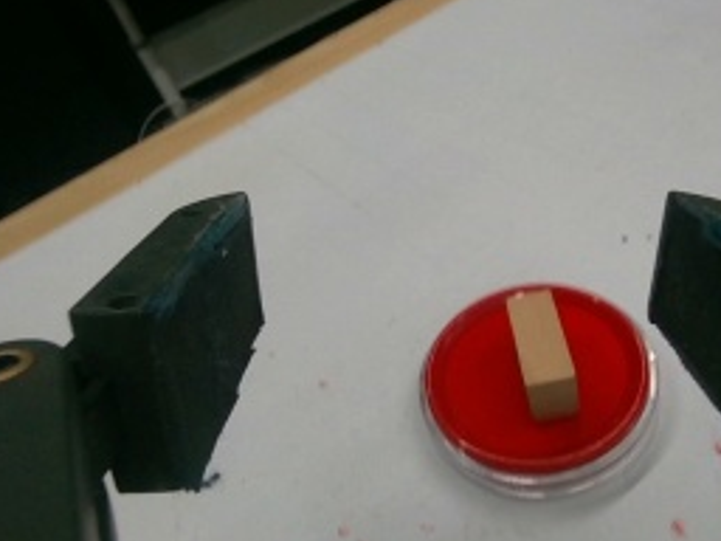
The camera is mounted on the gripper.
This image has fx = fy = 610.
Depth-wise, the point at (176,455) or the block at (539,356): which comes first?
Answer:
The point at (176,455), by the look of it.
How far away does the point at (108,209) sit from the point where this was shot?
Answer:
It's roughly 40.4 cm from the lens.
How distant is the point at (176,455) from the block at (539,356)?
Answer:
I get 12.4 cm.
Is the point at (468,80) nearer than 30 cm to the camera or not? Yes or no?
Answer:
no
